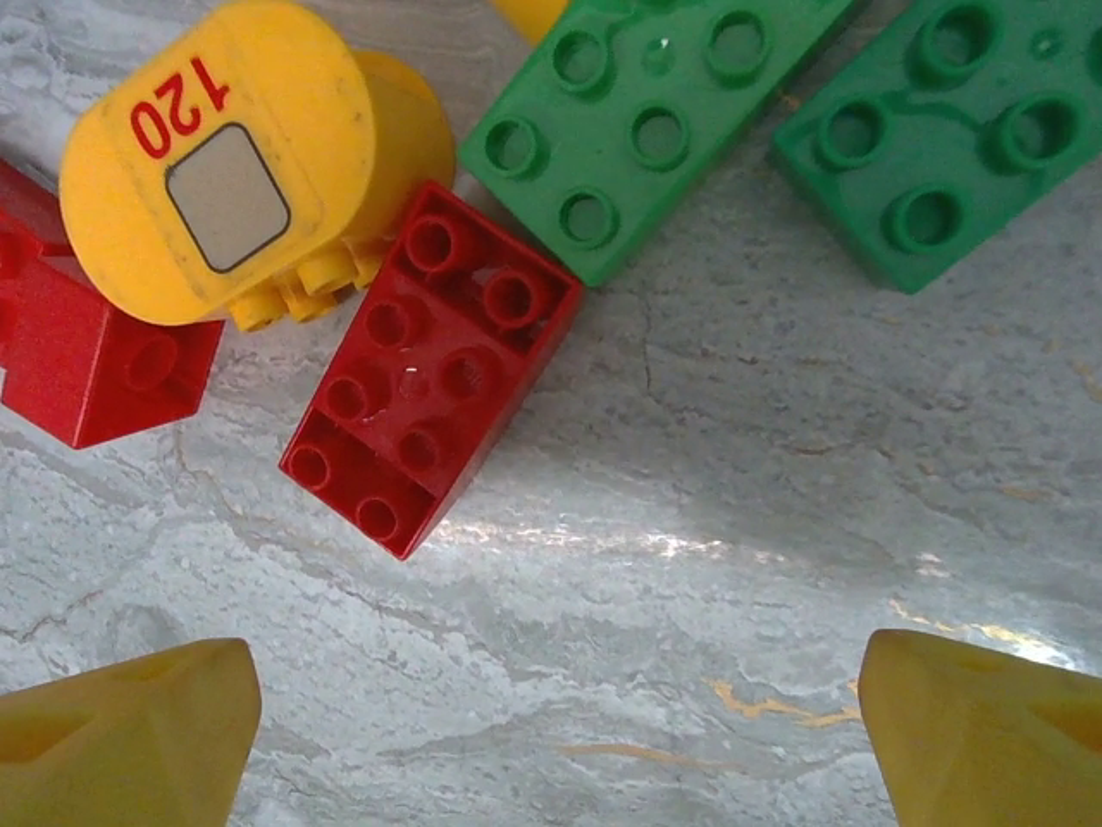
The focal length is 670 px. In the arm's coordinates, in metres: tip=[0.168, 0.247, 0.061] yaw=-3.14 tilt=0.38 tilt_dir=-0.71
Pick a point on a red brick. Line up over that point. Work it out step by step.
Red brick: pixel (429, 367)
Spot straight below the gripper: (624, 543)
Gap right in the picture ≈ -0.030 m
Gap up in the picture ≈ 0.038 m
Picture right, in the arm's axes = (cos(yaw), sin(yaw)) = (cos(-3.14), sin(-3.14)) = (-1.000, -0.002)
Picture up, in the arm's axes = (-sin(yaw), cos(yaw)) = (0.002, -1.000)
Move = gap right × picture right + gap up × picture up = -0.030 × (-1.000, -0.002) + 0.038 × (0.002, -1.000) = (0.030, -0.038) m
Target = tip + move = (0.168, 0.247) + (0.030, -0.038) = (0.198, 0.209) m
Length of the move = √(0.030² + (-0.038)²) = 0.048 m
Lined up before moving (within 0.02 m)? 0.048 ≥ 0.02, so no
